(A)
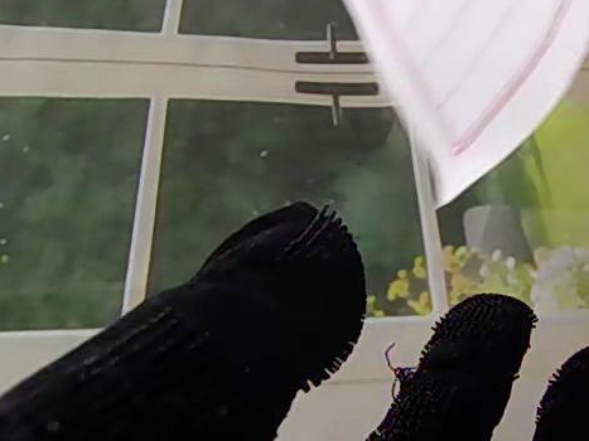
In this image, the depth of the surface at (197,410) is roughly 0.068 metres.
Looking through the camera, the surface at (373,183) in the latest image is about 0.543 metres away.
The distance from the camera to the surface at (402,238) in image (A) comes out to 0.519 metres.
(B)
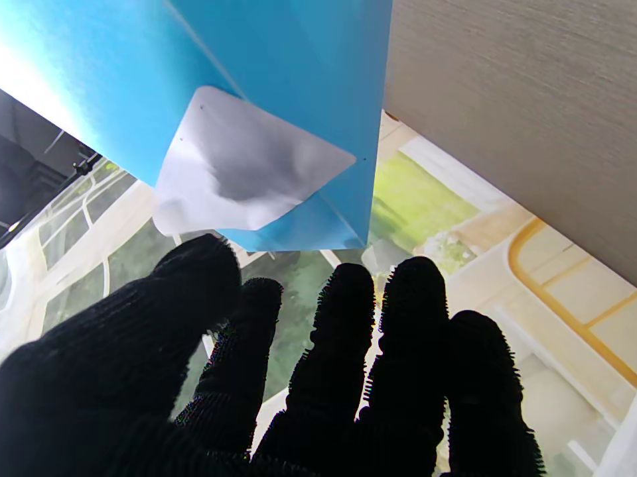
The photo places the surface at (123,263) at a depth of 0.621 metres.
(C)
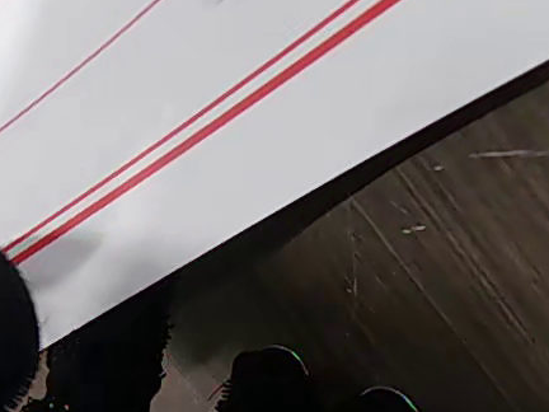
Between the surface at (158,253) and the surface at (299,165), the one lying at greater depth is the surface at (158,253).
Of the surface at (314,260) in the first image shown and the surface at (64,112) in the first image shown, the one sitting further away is the surface at (64,112) in the first image shown.
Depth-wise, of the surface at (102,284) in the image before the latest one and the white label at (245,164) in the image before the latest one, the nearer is the white label at (245,164) in the image before the latest one.
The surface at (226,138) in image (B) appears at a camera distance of 0.088 metres.
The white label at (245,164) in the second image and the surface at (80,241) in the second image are 0.780 metres apart.
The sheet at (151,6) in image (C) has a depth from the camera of 0.105 metres.
